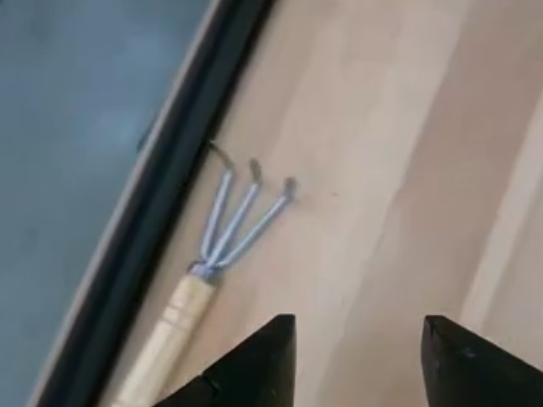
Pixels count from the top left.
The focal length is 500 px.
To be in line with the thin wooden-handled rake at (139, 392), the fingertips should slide 0.090 m left.
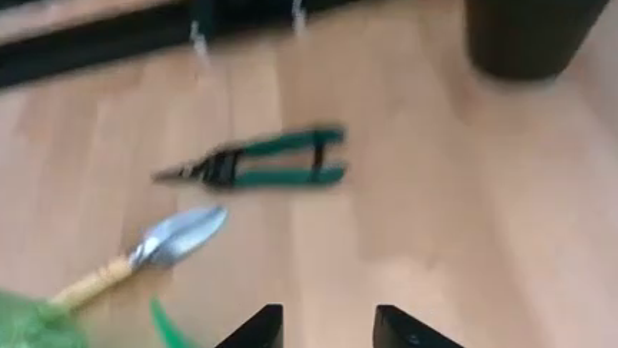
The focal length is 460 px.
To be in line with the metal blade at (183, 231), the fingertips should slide 0.089 m left.
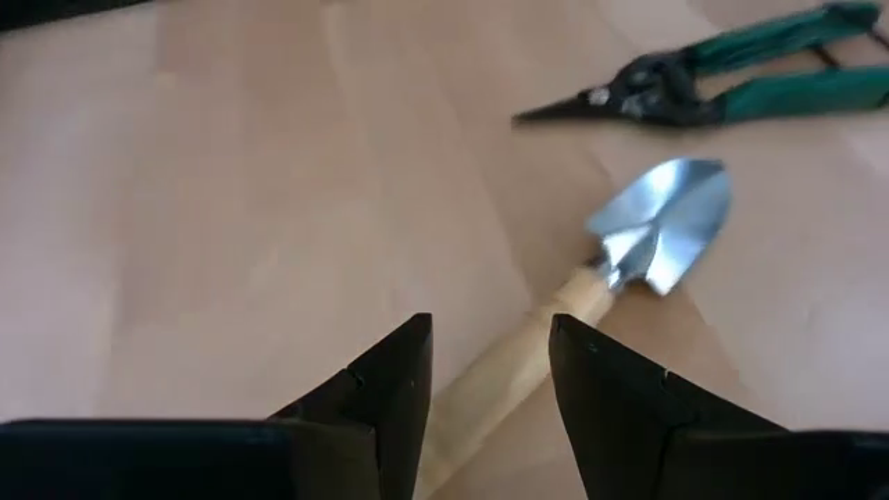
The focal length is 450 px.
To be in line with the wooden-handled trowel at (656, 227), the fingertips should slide 0.057 m right.
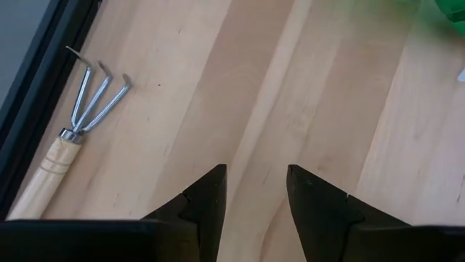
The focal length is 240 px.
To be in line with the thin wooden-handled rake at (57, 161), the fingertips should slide 0.138 m left.
